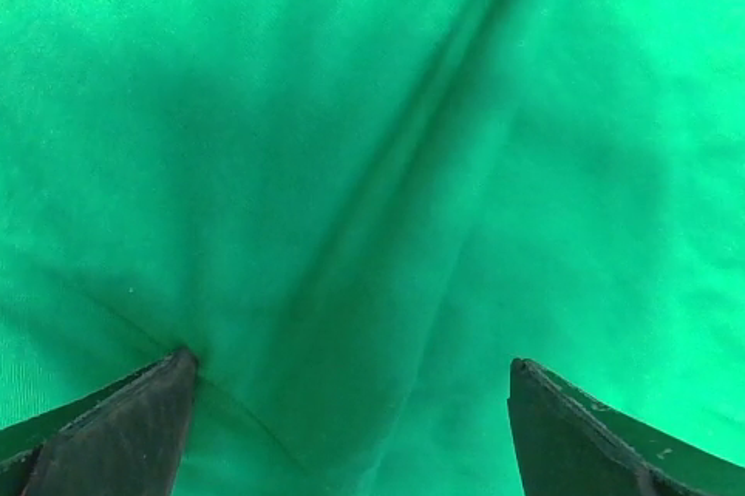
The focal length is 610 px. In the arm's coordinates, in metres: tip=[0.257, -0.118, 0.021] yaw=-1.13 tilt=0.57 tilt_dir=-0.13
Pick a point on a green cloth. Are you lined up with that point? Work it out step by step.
Green cloth: at (368, 163)
Where the gripper would land: (336, 350)
Gap right in the picture ≈ 0.008 m
Gap up in the picture ≈ 0.048 m
Picture right, in the arm's axes = (cos(yaw), sin(yaw)) = (cos(-1.13), sin(-1.13)) = (0.427, -0.904)
Picture up, in the arm's axes = (-sin(yaw), cos(yaw)) = (0.904, 0.427)
Move = gap right × picture right + gap up × picture up = 0.008 × (0.427, -0.904) + 0.048 × (0.904, 0.427) = (0.047, 0.013) m
Goal = tip + move = (0.257, -0.118) + (0.047, 0.013) = (0.304, -0.105) m
Distance to move = √(0.047² + 0.013²) = 0.049 m
Lined up (within 0.02 m)? 0.049 ≥ 0.02, so no
